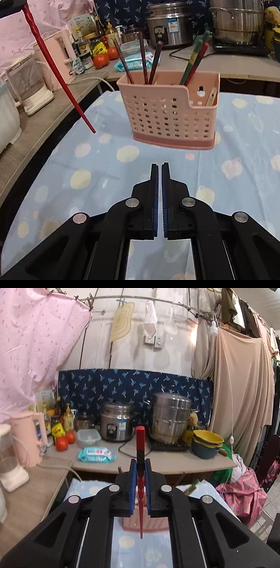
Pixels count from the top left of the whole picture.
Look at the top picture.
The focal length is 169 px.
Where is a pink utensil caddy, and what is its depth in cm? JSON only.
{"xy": [167, 113], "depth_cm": 30.6}
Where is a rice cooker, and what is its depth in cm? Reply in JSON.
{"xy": [168, 23], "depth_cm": 72.6}
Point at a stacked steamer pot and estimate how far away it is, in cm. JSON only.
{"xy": [235, 12], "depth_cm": 53.1}
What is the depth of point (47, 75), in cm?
58.6
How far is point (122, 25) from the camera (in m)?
1.04
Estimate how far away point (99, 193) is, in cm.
29.2
